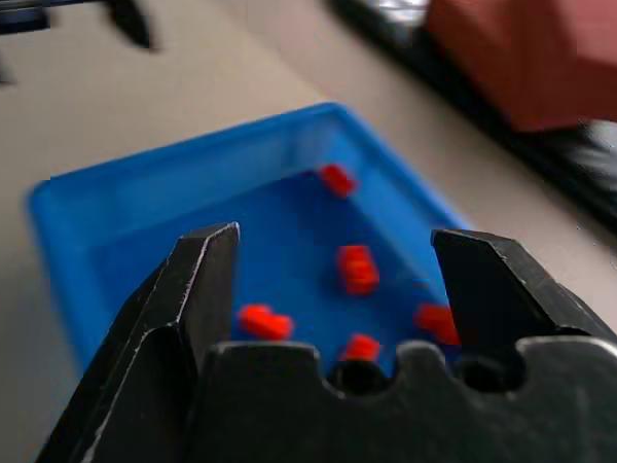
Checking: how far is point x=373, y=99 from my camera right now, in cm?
It's 42.3 cm away.
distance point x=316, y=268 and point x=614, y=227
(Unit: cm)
Around 29.6 cm.
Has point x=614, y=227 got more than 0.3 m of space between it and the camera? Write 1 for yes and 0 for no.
1
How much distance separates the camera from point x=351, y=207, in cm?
32.1 cm from the camera.
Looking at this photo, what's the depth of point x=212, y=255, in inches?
Somewhere near 3.2 in.
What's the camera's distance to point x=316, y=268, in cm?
It's roughly 28.4 cm from the lens.
